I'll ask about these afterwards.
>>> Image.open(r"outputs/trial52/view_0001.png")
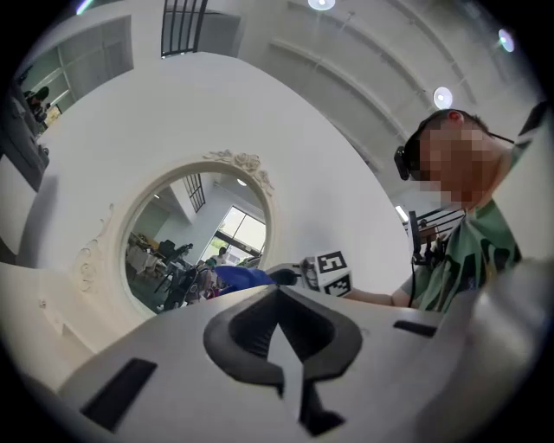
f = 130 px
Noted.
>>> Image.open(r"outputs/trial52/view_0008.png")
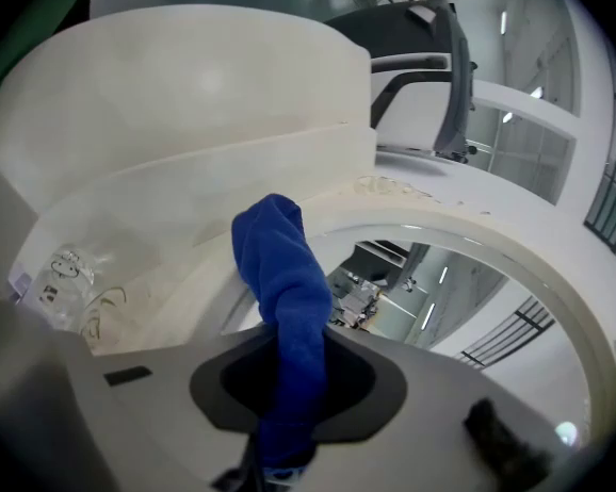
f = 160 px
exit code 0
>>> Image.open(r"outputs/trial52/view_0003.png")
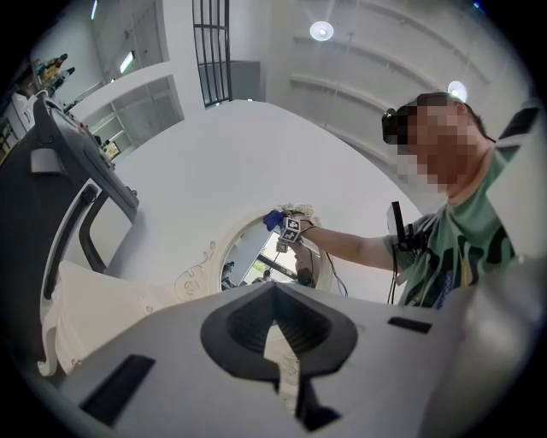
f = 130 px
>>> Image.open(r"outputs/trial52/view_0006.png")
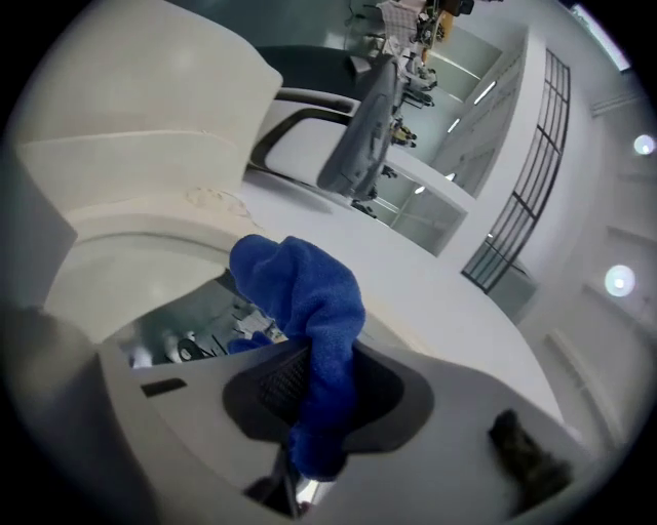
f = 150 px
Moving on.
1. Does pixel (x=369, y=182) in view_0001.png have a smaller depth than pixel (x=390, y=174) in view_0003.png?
Yes.
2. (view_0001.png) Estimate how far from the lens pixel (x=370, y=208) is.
32.3 inches.
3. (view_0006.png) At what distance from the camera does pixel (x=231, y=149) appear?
14.1 inches.
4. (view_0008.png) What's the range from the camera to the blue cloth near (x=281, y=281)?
3.8 inches.
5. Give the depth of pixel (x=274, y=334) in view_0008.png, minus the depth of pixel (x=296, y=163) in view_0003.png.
-35.5 inches.
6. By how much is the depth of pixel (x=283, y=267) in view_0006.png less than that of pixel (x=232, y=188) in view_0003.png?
26.8 inches.
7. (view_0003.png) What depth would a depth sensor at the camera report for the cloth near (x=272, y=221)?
25.9 inches.
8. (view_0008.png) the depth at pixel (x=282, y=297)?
3.8 inches.
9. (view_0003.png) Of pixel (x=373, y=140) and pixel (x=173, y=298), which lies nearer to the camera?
Pixel (x=173, y=298).
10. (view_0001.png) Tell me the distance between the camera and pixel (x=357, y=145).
154.8 inches.
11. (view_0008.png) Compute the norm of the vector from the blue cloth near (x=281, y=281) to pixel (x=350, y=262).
40.7 inches.
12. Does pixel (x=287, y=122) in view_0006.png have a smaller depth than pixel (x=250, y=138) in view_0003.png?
Yes.
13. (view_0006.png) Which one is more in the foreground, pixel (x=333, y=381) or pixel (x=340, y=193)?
Pixel (x=333, y=381).
